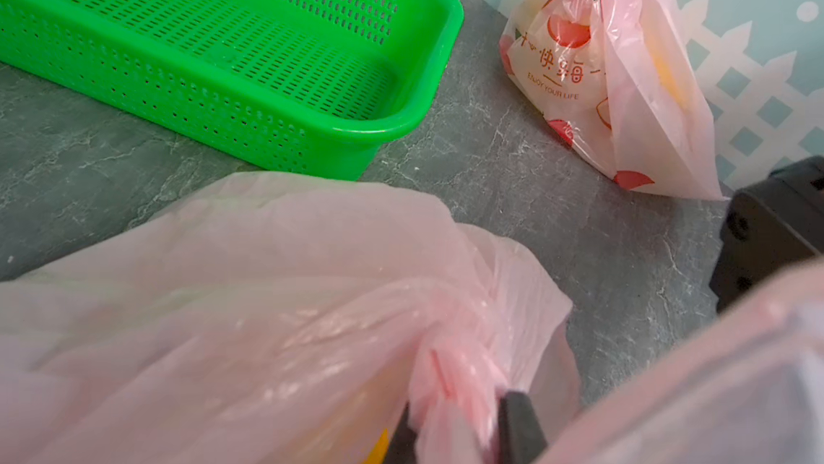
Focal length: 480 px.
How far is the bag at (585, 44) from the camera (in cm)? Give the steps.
True span ~ 19.5 cm
Edges: (500, 52), (683, 36)
Span in the image = sqrt((683 - 500)**2 + (52 - 36)**2) = 184 px
Depth = focal length * true span / span in the image = 480 * 19.5 / 184 = 50.9 cm
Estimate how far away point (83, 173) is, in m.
0.32
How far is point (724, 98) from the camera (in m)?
0.65
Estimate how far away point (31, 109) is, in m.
0.34
